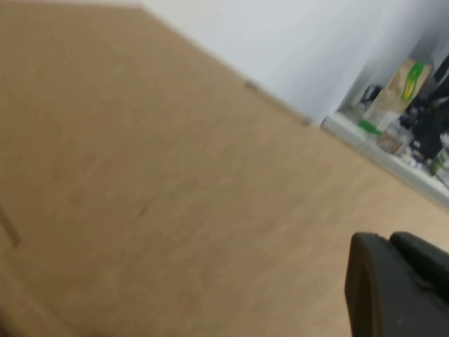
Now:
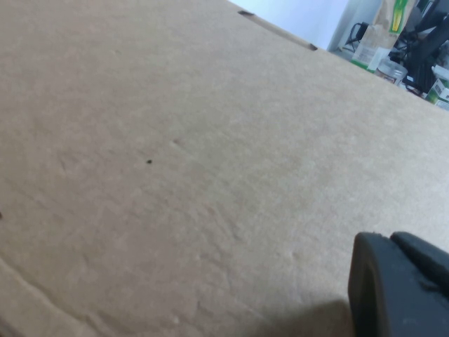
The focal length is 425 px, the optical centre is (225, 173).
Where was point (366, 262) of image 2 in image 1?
on the gripper
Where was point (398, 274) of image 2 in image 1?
on the gripper
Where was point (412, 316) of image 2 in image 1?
on the gripper
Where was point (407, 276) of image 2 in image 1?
on the gripper
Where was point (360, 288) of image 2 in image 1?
on the gripper
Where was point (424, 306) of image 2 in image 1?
on the gripper
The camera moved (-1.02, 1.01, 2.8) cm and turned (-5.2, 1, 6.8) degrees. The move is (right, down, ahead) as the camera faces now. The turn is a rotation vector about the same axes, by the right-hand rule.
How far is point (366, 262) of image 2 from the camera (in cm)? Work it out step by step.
In image 1: it moves with the camera, so can't triangulate
Depth by eye: about 10.3 cm
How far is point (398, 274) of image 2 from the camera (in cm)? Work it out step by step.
In image 1: it moves with the camera, so can't triangulate
Depth by eye: about 9.1 cm
